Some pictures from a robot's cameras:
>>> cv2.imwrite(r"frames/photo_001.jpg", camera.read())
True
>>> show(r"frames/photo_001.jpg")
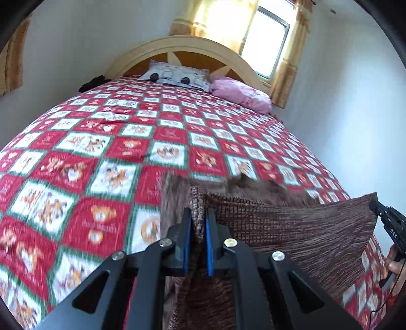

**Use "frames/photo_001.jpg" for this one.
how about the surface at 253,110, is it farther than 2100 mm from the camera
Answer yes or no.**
No

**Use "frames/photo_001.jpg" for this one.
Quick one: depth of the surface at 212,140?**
About 457 mm

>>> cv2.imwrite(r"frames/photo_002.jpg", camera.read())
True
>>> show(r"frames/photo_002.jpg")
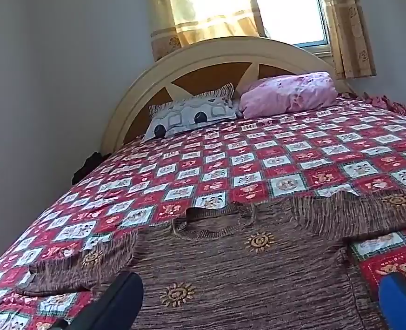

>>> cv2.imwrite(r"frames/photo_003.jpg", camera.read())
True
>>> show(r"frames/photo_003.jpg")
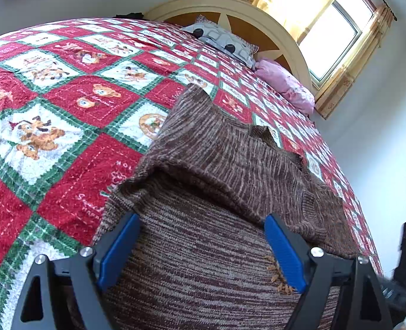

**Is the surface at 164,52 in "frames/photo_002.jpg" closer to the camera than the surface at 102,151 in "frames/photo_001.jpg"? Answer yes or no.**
No

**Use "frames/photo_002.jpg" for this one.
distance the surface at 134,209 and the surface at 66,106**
About 1769 mm

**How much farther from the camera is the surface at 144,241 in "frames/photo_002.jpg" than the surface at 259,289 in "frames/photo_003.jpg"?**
453 mm

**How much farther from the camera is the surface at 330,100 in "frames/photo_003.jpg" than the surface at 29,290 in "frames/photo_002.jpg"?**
955 mm

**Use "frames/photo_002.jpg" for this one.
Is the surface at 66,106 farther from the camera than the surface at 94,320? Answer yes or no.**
Yes

